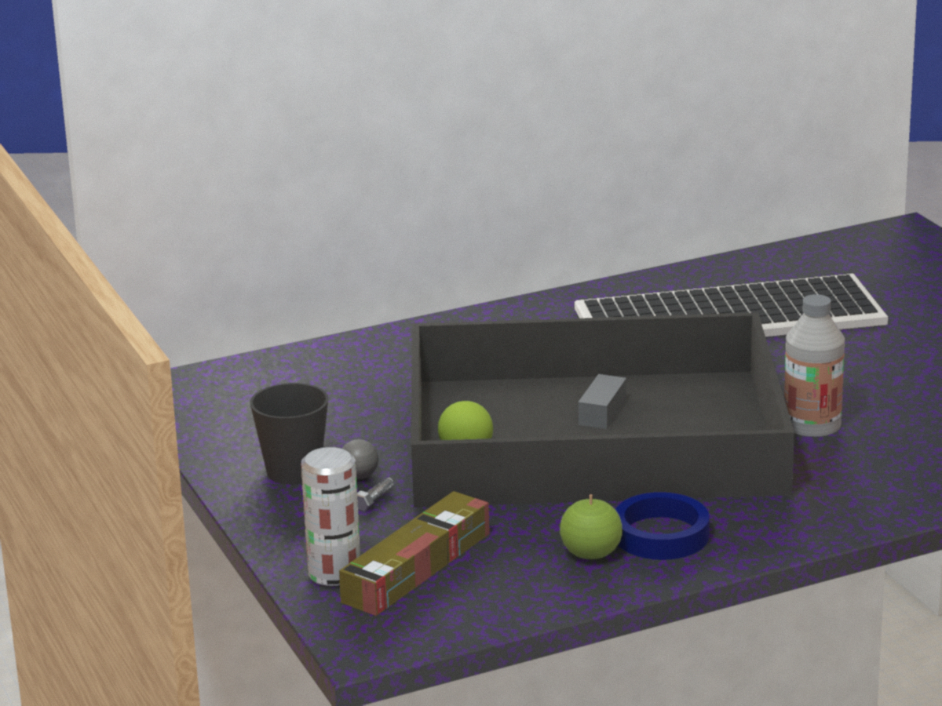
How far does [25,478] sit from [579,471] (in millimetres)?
612

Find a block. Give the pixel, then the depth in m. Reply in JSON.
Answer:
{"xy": [602, 401], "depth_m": 2.711}

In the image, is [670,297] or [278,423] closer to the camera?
[278,423]

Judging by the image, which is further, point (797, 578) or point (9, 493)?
point (9, 493)

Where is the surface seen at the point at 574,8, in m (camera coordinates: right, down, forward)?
(0.126, -0.422, 2.976)

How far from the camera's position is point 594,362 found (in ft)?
9.267

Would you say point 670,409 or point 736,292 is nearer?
point 670,409

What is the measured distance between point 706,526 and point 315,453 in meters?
0.406

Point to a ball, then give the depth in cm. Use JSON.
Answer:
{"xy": [363, 457], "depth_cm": 260.4}

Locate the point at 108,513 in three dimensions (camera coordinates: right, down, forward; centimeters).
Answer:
(-34.3, 15.2, 230.1)

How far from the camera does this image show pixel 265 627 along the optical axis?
10.324ft

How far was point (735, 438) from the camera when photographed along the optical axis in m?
2.541

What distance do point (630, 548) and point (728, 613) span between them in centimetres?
103.1

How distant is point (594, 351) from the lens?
281.8cm

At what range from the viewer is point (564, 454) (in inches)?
100.20

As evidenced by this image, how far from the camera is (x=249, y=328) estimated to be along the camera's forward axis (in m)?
2.964

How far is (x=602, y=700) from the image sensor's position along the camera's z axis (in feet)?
11.258

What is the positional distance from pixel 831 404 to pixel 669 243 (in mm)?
550

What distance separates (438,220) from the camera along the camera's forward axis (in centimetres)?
301.4
